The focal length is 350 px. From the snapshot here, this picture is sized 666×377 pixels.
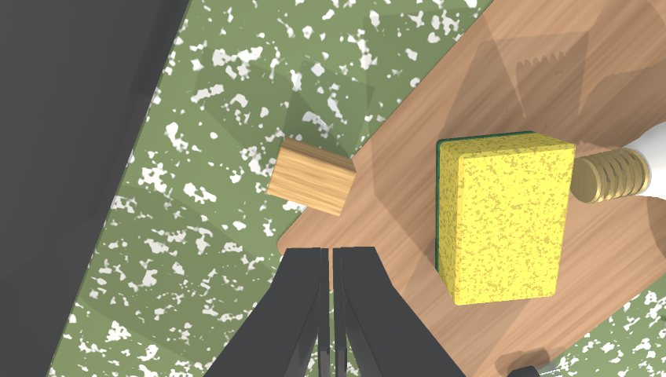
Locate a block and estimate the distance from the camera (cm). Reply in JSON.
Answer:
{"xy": [312, 177], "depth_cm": 17.6}

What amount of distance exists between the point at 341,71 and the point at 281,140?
0.164 feet

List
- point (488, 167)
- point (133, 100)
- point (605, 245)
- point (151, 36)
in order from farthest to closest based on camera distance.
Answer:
point (133, 100), point (151, 36), point (605, 245), point (488, 167)

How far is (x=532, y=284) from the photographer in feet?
0.625

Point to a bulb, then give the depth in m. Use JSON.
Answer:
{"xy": [623, 170], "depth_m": 0.178}

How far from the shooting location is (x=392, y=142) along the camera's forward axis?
201 mm

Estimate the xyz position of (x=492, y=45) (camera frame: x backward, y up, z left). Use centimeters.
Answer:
(-18.5, 7.5, -8.3)

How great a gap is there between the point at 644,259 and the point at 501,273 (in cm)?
12.4

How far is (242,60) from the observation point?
7.25 inches

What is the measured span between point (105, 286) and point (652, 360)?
15.35 inches

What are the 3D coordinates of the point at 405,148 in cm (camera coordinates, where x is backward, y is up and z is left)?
(-20.2, 2.3, -4.1)

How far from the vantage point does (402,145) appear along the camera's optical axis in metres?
0.201

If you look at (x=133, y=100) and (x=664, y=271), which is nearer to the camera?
(x=664, y=271)

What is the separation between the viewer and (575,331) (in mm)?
250

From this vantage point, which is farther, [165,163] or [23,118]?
[23,118]

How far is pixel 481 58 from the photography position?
0.187 metres

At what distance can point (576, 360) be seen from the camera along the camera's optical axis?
26.1 cm

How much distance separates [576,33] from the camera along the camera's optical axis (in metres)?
0.185

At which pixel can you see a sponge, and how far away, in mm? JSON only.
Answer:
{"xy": [501, 214], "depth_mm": 176}

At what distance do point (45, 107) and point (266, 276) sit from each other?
63.7 cm
